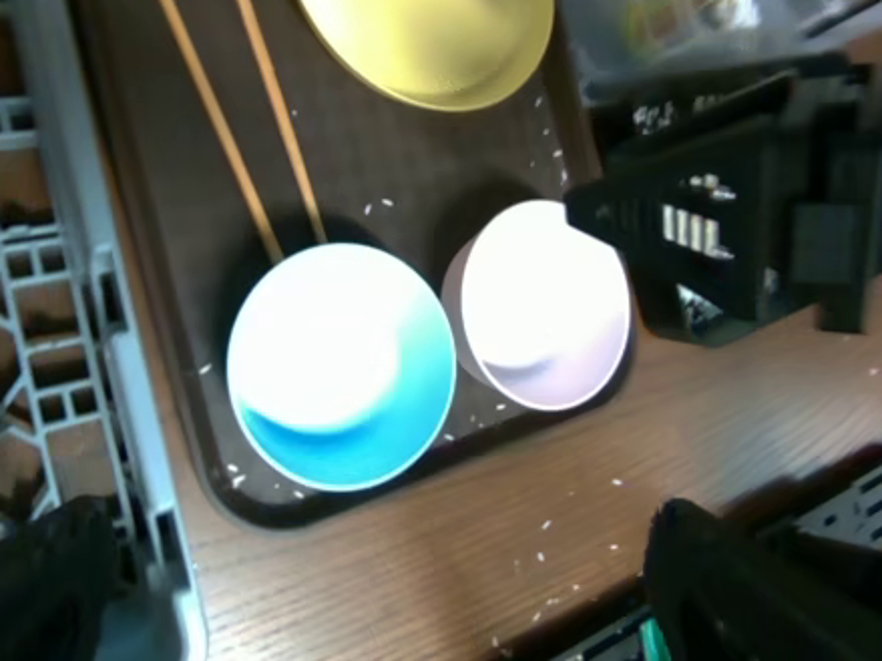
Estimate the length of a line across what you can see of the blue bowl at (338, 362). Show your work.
Real size ~ 12.2 cm
Edge pixels: (341, 244), (341, 491)
Size in the image = 491 - 244 = 247 px
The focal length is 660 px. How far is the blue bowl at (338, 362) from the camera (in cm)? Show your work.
Distance from the camera = focal length * real size / size in the image = 660 * 12.2 / 247 = 32.6 cm
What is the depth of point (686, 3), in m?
0.36
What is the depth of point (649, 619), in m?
0.43
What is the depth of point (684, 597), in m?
0.08
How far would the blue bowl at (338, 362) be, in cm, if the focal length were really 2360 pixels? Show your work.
Distance from the camera = focal length * real size / size in the image = 2360 * 12.2 / 247 = 116.6 cm
